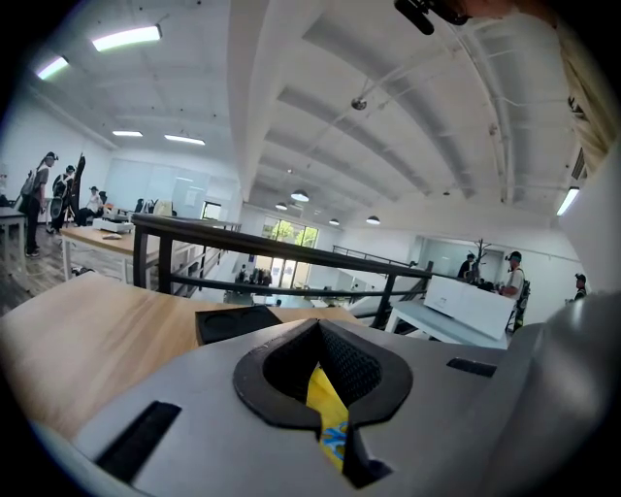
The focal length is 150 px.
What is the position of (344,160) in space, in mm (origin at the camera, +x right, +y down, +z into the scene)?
(1043, -2883, 4404)

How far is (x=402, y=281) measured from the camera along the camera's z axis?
3.565 m

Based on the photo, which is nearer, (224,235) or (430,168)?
(224,235)

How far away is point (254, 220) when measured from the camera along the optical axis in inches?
248.04

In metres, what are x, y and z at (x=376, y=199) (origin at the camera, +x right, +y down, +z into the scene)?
(2.993, -2.272, 6.440)

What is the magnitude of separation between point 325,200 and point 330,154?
2.761 meters

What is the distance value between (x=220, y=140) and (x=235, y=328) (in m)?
5.511

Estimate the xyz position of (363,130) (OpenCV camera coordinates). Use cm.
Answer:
(119.3, -280.3, 287.2)

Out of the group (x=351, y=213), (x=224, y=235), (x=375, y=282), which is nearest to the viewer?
(x=224, y=235)

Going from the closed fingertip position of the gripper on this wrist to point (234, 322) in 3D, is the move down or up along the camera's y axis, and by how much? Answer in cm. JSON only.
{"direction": "down", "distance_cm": 12.0}

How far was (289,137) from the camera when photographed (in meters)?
3.704

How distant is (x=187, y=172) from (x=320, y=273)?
6904mm

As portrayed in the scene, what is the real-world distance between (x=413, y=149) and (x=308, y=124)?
8.933ft

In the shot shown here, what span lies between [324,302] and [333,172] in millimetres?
5668

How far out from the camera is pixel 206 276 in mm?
1793

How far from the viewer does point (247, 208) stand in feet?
20.358

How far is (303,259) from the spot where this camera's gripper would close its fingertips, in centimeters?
55.1

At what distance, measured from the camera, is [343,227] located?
7.380 meters

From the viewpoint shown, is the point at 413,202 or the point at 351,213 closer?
the point at 413,202

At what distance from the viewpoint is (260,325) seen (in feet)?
1.030

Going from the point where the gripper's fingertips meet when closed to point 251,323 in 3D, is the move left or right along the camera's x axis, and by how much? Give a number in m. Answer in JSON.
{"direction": "left", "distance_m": 0.153}

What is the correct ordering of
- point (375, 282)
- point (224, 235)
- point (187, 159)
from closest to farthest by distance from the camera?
point (224, 235) < point (187, 159) < point (375, 282)

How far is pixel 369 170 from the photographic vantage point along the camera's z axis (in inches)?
180.03

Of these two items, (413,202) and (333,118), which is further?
(413,202)

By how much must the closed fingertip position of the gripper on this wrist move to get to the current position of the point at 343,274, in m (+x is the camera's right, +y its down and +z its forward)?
(1.481, 1.290, 7.141)

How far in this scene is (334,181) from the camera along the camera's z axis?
580.1 centimetres

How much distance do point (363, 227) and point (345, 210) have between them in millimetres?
1328
